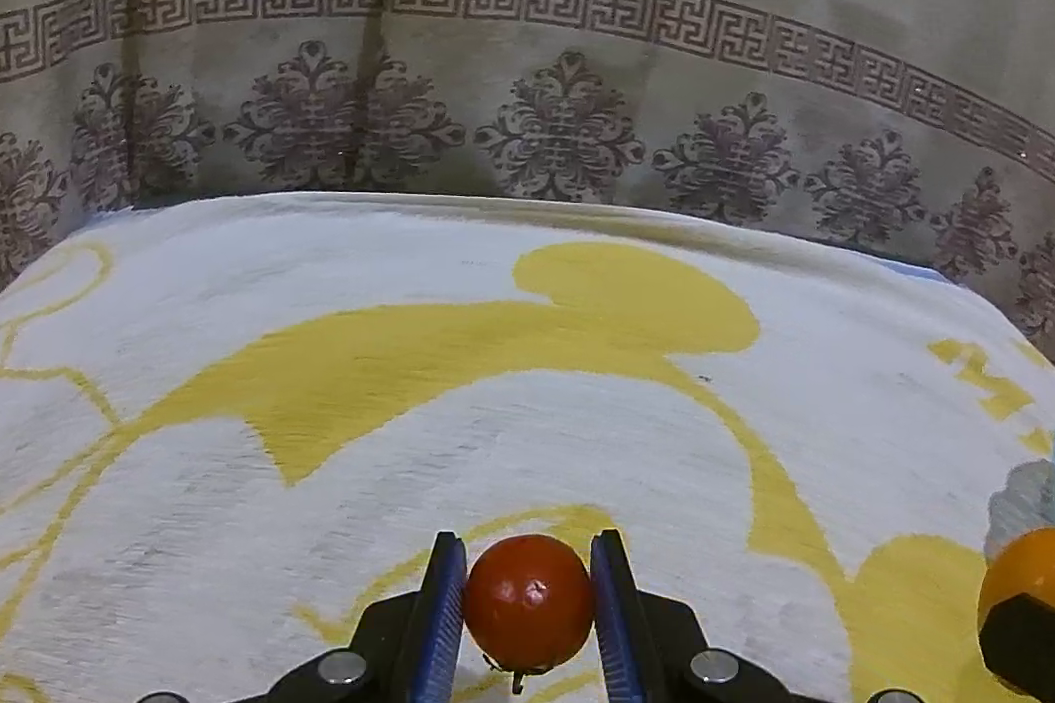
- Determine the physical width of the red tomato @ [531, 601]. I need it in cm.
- Roughly 2.6 cm.
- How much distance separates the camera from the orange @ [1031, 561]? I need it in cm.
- Roughly 10.2 cm.
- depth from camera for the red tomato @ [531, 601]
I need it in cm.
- Roughly 11.2 cm.
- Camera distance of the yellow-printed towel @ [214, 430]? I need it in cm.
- Roughly 23.0 cm.
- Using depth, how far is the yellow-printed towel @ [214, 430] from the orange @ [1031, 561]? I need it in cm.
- Roughly 27.6 cm.
